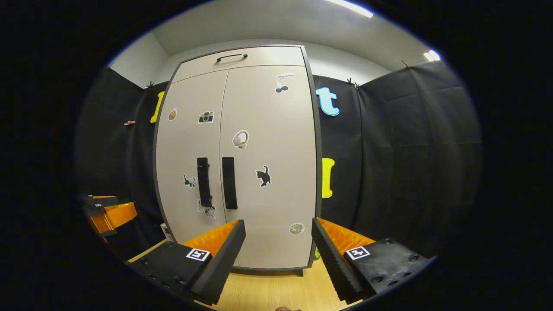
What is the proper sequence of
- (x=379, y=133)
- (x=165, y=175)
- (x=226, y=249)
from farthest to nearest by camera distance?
(x=379, y=133), (x=165, y=175), (x=226, y=249)

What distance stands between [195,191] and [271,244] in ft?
0.961

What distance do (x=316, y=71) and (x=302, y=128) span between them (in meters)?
1.110

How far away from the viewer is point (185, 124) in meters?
0.350

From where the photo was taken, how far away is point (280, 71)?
35.7 centimetres

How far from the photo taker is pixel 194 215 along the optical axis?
34.7 cm

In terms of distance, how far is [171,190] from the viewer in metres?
0.347

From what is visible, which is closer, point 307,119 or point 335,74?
point 307,119

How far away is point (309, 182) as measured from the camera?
34.9 cm

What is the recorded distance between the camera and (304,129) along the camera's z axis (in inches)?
13.85

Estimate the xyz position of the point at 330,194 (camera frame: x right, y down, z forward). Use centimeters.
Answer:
(37.2, 28.2, 88.6)

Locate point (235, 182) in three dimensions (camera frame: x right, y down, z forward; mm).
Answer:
(-110, 69, 348)

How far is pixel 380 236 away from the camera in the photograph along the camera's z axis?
0.601 meters

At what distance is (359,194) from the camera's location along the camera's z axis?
89.1 centimetres

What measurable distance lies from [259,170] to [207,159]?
0.451 feet

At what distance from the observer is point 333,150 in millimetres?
900

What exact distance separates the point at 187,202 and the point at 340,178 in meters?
0.905

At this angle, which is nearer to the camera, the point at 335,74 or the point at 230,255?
the point at 230,255

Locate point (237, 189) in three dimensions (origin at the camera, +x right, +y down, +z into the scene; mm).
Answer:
(-106, 93, 348)

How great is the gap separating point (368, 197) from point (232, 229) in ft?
3.289

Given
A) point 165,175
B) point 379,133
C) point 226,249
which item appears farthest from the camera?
point 379,133

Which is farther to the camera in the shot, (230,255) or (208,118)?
(208,118)

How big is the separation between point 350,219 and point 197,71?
1371 mm
